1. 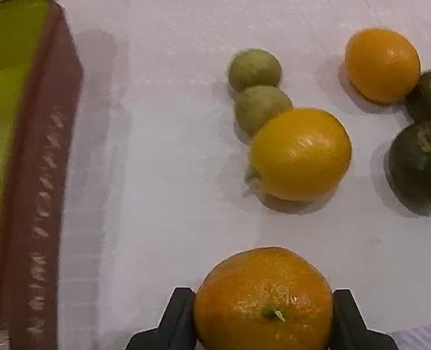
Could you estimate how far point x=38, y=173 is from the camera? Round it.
~14cm
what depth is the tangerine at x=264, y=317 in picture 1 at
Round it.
~9cm
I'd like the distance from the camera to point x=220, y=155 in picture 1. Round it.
~17cm
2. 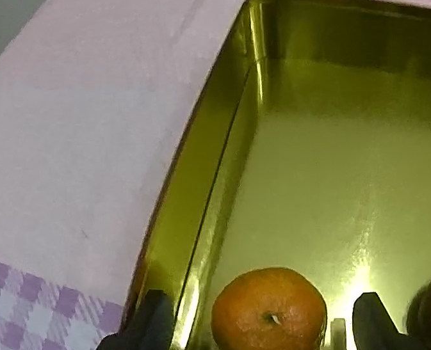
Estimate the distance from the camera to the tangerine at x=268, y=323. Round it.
~12cm
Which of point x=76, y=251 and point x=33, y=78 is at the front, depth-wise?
point x=76, y=251
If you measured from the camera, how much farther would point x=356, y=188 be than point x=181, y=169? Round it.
~3cm
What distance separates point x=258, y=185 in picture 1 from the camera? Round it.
~16cm
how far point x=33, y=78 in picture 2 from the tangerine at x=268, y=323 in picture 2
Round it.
~23cm
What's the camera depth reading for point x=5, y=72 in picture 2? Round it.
~27cm
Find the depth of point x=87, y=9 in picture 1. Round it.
~23cm
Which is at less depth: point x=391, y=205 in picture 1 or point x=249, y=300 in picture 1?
point x=249, y=300 in picture 1
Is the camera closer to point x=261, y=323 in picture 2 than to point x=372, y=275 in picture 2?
yes
